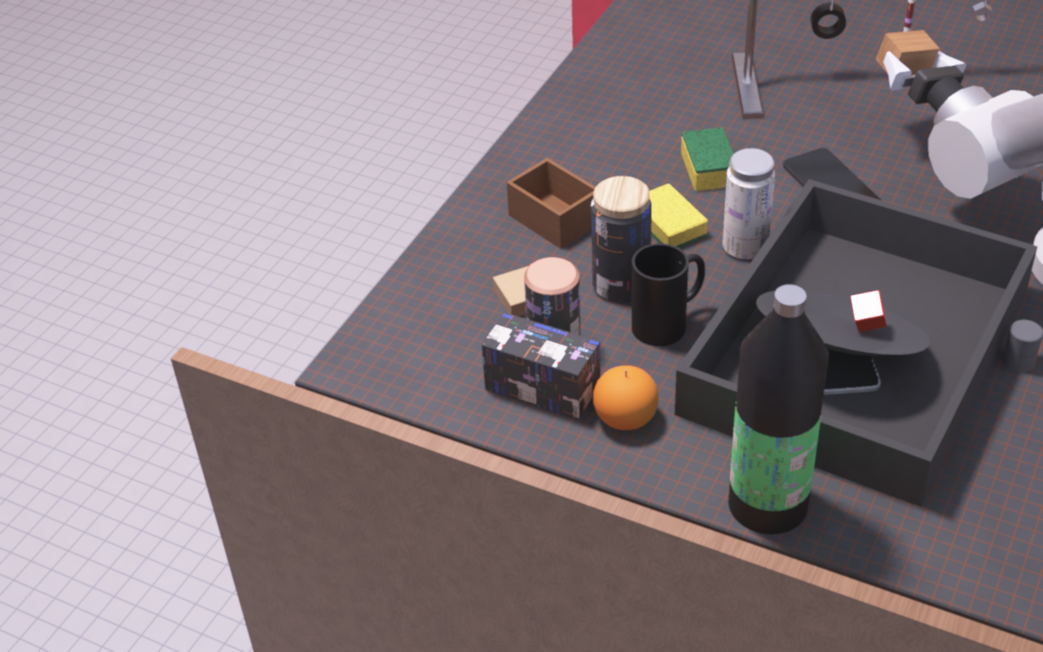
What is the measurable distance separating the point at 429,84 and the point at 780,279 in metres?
2.06

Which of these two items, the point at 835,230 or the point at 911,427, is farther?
the point at 835,230

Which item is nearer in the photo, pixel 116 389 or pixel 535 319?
pixel 535 319

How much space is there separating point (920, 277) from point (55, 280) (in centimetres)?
209.2

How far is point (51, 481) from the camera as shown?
9.479ft

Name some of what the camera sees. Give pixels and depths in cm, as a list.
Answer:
- plate (845,331): 180.1 cm
- can (553,294): 175.4 cm

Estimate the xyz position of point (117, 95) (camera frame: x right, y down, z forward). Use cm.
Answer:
(-103.9, -59.3, 385.2)

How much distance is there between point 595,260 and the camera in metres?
1.89

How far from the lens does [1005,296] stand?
1.78 meters

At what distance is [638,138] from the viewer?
2.17m

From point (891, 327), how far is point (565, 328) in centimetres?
40.0

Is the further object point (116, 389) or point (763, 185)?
point (116, 389)

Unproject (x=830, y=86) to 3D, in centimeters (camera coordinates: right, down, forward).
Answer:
(46.4, -35.9, 224.4)

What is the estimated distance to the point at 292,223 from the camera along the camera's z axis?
3437 mm

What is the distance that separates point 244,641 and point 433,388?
0.99m

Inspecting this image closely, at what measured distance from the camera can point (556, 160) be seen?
213.8cm

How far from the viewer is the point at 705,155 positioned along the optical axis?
81.53 inches

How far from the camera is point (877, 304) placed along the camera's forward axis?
177.8cm
